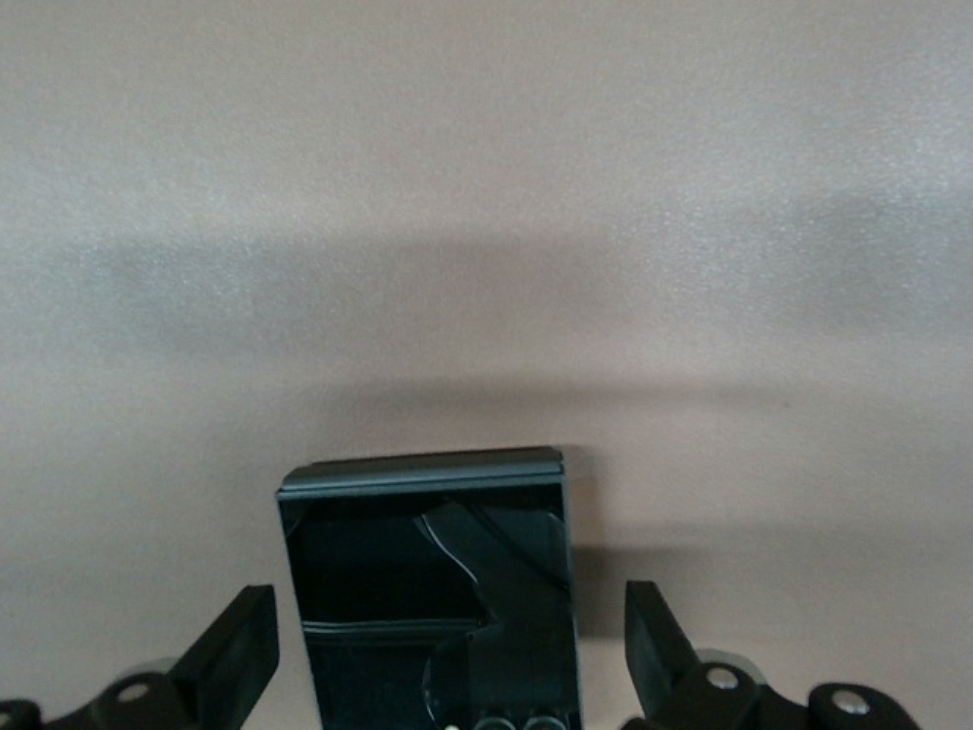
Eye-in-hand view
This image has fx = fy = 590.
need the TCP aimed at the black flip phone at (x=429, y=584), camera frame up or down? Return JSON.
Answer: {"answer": "up"}
